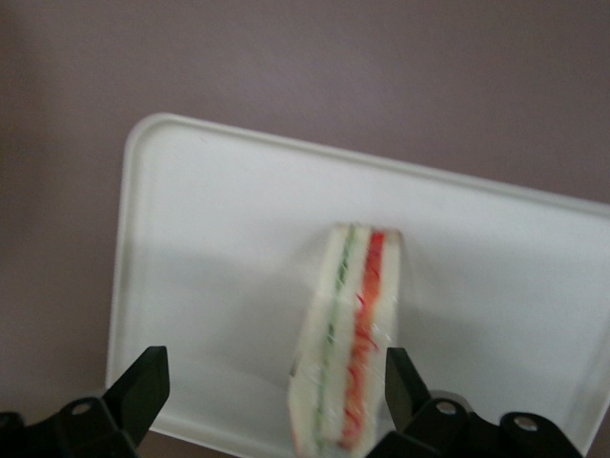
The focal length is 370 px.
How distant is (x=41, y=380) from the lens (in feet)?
1.124

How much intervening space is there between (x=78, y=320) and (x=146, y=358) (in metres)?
0.239

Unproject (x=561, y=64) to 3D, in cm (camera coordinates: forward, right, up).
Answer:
(22.9, 15.8, 10.5)

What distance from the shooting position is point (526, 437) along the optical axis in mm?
90

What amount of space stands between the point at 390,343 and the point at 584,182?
0.542 feet

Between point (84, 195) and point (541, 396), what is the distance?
38.6cm

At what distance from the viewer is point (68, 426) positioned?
9.7 cm

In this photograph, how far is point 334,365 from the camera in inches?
8.79

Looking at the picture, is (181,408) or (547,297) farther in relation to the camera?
(181,408)

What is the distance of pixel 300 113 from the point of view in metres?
0.259

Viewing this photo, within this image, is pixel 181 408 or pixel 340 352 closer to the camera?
pixel 340 352

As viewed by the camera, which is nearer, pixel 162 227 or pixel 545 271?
pixel 545 271

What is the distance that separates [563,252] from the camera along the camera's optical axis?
0.250 metres

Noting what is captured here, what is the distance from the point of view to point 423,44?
23.9 centimetres

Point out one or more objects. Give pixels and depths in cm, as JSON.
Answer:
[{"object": "sandwich", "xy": [347, 334], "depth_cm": 22.5}]

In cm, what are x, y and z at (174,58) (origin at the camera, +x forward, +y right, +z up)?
(26.6, -9.6, 12.7)

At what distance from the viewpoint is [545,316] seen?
0.260 m

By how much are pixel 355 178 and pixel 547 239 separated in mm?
136
